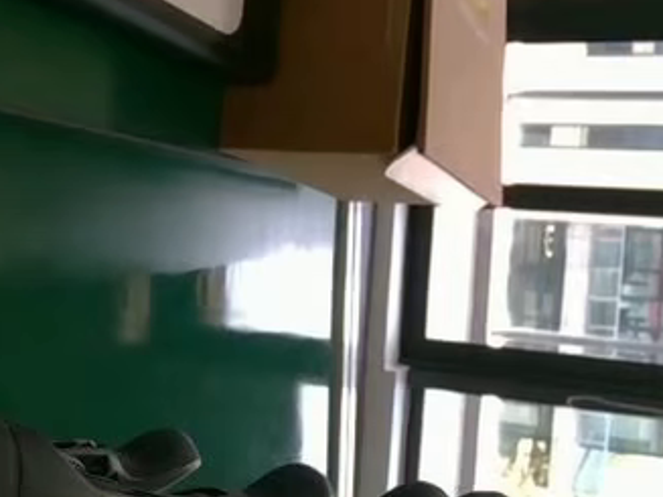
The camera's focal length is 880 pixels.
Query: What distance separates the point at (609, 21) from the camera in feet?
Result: 9.3 ft
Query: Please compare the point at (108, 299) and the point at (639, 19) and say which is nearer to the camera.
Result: the point at (108, 299)
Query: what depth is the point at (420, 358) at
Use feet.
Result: 9.9 ft
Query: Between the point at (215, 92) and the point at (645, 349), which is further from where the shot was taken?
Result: the point at (645, 349)
